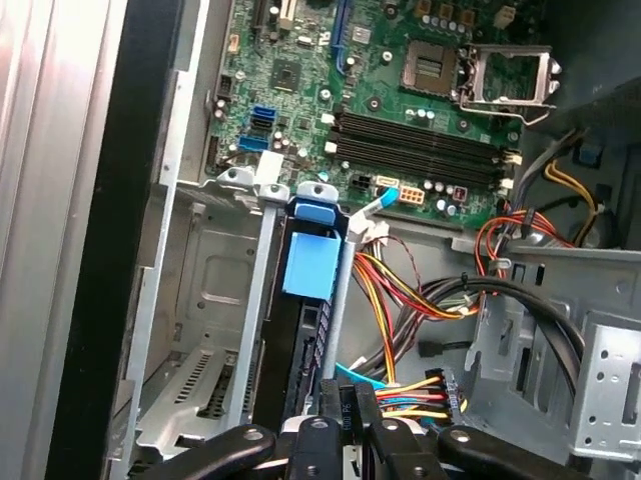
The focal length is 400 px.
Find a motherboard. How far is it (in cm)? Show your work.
Location: (344, 87)
Opposite edges: (224, 72), (515, 117)
Apparent size = √((515 - 224)² + (117 - 72)²) = 294 px
Physical size ≈ 22.8 cm
Distance from the camera = focal length · physical size / apparent size = 400 · 22.8 / 294 = 31.0 cm
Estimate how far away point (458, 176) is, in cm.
31.3
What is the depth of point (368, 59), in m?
0.310
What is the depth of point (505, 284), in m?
0.265
